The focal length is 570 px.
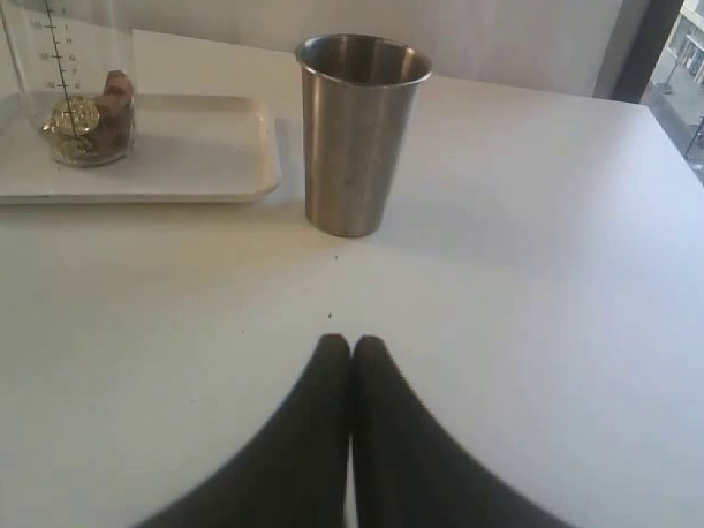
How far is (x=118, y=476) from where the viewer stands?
256 millimetres

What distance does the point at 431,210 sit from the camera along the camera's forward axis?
457 mm

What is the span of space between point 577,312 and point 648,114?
0.405m

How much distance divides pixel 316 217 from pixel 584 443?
0.740 feet

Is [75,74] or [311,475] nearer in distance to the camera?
[311,475]

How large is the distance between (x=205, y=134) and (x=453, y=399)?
0.330 m

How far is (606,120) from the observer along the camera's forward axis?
640 mm

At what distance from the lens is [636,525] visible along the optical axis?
0.869ft

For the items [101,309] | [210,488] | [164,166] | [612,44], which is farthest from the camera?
[612,44]

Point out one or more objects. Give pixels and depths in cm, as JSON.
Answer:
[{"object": "tray", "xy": [197, 151], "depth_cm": 48.2}]

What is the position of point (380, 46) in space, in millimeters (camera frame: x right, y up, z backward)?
(20, 149, -385)

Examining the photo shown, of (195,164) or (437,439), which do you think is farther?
(195,164)

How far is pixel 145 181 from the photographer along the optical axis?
1.441 feet

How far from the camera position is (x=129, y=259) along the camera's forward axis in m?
0.370

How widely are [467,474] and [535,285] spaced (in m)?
0.343

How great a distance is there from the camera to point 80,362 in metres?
0.302

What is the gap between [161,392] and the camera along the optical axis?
11.54 inches

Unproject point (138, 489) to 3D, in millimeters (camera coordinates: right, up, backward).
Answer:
(-93, -98, -253)
